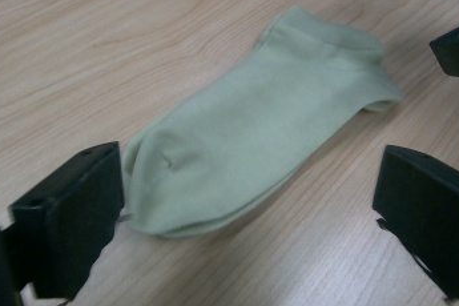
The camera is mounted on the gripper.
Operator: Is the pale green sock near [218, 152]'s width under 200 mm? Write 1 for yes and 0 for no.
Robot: 1
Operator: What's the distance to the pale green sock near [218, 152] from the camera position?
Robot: about 160 mm
